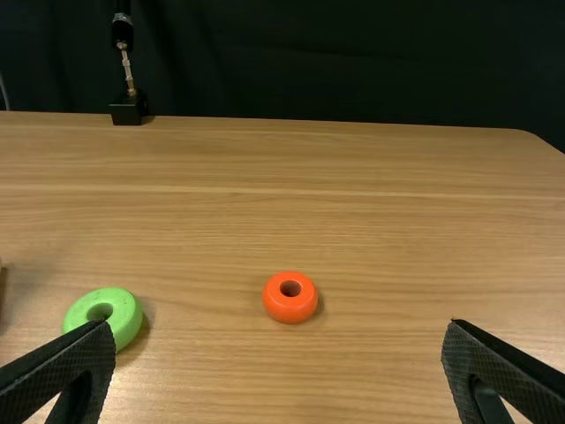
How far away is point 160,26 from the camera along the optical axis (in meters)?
0.635

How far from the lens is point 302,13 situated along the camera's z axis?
1.994 ft

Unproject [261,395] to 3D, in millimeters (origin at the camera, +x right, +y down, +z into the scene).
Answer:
(-10, 119, 222)

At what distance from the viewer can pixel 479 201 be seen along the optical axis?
418 mm

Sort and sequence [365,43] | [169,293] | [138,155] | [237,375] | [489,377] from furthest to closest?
[365,43] > [138,155] > [169,293] > [237,375] > [489,377]

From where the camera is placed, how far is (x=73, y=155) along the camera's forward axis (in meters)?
0.471

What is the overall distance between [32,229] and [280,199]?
0.860 ft

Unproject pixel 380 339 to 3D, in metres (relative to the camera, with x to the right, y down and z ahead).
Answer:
(0.079, 0.096, 0.259)

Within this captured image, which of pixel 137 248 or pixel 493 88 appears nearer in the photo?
pixel 137 248

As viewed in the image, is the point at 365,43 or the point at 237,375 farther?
the point at 365,43

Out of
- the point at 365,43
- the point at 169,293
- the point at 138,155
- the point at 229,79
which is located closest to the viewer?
the point at 169,293

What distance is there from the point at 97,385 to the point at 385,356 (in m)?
0.212

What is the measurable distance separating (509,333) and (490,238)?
0.125m

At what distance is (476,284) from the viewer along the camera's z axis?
0.307 metres

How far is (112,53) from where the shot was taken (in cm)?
65.5

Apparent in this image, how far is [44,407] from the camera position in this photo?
0.211 m

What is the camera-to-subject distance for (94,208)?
377 millimetres

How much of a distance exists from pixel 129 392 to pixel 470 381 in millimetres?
213

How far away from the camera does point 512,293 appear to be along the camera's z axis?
30.0 cm

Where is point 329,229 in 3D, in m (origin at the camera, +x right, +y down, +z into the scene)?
(0.056, 0.017, 0.363)

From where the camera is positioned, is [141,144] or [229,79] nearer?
[141,144]

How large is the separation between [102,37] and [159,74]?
116mm

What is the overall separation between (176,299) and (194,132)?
1.110 ft
